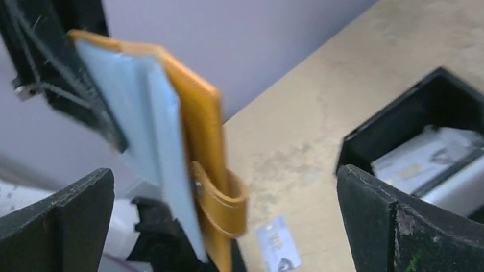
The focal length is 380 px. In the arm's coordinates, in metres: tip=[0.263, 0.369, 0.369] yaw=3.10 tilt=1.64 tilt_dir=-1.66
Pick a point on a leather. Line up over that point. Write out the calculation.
Leather: pixel (222, 194)
Where the gripper would land: (245, 189)
Gap right in the picture ≈ -0.007 m
Gap up in the picture ≈ -0.005 m
Picture right, in the arm's axes = (cos(yaw), sin(yaw)) = (cos(3.10), sin(3.10)) = (-0.999, 0.042)
Picture up, in the arm's axes = (-sin(yaw), cos(yaw)) = (-0.042, -0.999)
Move = gap right × picture right + gap up × picture up = -0.007 × (-0.999, 0.042) + (-0.005) × (-0.042, -0.999) = (0.007, 0.005) m
Target = tip + move = (0.263, 0.369) + (0.007, 0.005) = (0.270, 0.374) m
Length of the move = √(0.007² + 0.005²) = 0.009 m
Already lined up (within 0.02 m)? 0.009 < 0.02, so yes
